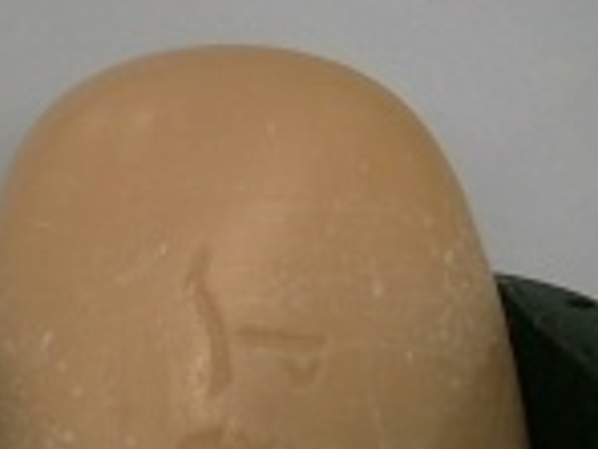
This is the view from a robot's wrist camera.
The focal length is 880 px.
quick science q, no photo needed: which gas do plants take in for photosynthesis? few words Carbon dioxide
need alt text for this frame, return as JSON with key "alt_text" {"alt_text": "Blurry close-up of a smooth, rounded tan object with shallow marks on its surface, against a plain grey background with a dark piece at the right edge"}
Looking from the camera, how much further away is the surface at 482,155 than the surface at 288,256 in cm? 8.2
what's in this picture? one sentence A close-up of a tan, rounded object with pale specks and a few indented marks, in front of a plain grey background, with a dark object partly visible at the right.
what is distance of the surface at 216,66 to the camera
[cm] 9.2
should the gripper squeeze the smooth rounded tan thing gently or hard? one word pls Gently
